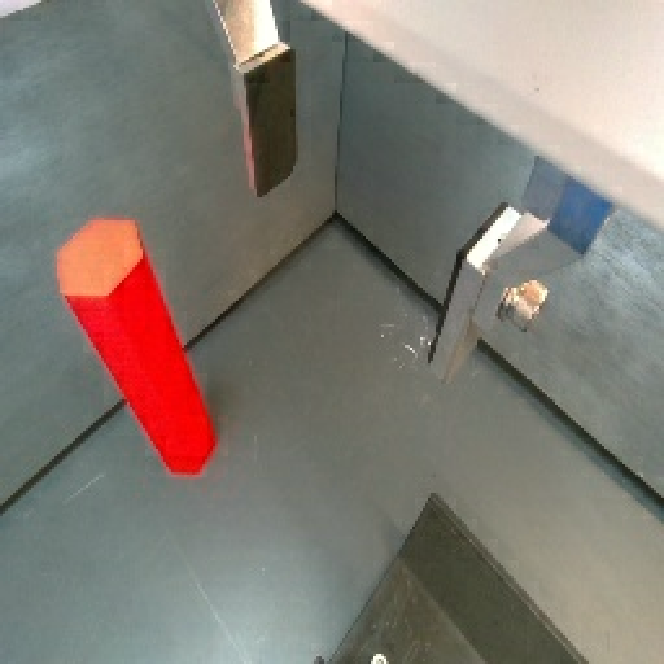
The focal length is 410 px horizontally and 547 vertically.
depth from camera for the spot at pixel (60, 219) 11.4 inches.
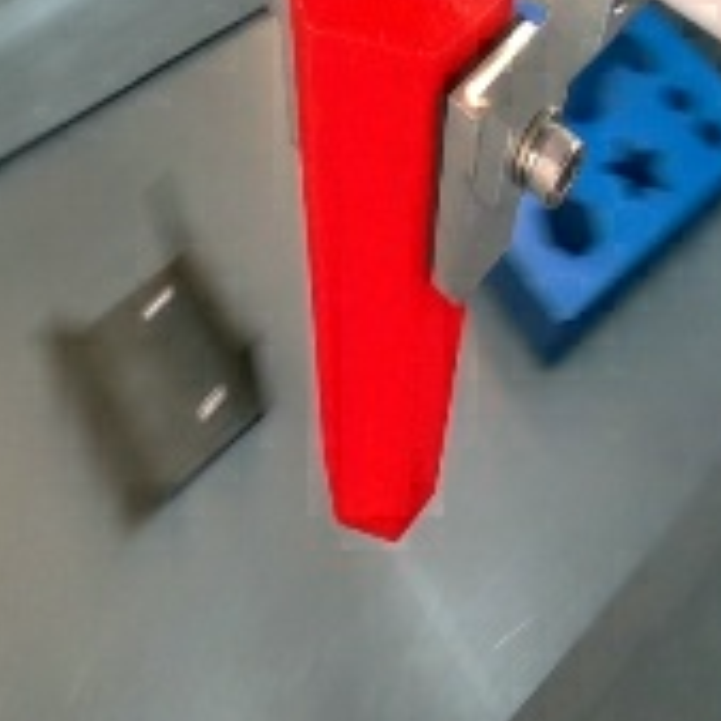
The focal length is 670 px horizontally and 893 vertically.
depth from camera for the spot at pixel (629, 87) 20.3 inches.
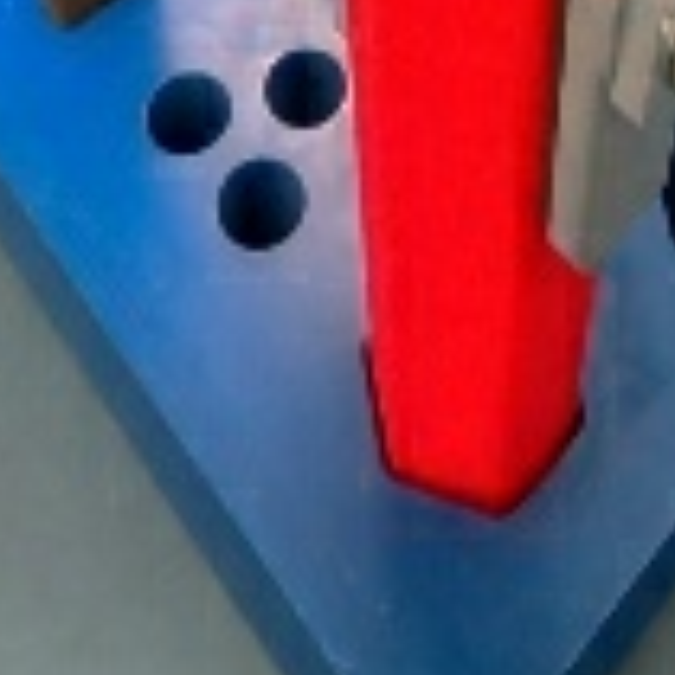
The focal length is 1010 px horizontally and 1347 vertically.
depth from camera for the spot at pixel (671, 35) 4.2 inches.
